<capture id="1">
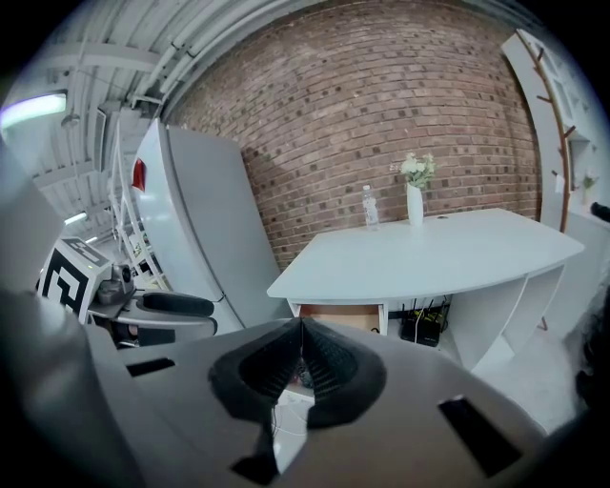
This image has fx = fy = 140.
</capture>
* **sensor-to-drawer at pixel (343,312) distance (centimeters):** 49.8
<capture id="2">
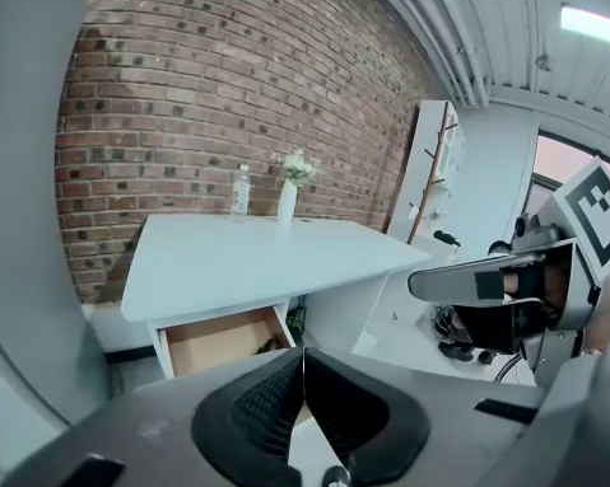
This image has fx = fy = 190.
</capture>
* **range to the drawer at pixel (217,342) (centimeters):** 43.2
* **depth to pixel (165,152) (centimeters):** 56.9
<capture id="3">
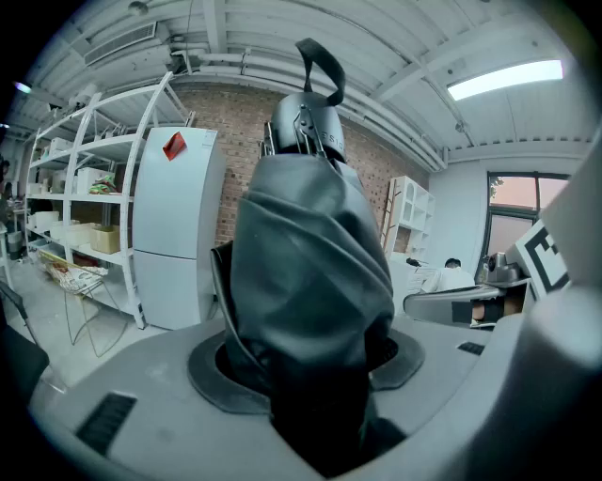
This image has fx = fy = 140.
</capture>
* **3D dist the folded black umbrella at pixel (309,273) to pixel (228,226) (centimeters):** 147.2
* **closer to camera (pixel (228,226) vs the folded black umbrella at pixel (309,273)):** folded black umbrella at pixel (309,273)
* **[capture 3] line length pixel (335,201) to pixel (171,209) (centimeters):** 100.4
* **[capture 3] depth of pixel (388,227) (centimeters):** 147.5
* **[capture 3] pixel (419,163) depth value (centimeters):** 208.1
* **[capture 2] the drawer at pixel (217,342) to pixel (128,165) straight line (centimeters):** 67.0
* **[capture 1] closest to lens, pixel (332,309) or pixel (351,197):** pixel (332,309)
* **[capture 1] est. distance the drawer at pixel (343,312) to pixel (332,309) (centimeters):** 4.2
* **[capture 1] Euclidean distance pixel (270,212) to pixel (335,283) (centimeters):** 73.6
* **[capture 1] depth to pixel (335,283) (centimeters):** 37.3
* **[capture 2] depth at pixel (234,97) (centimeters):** 64.1
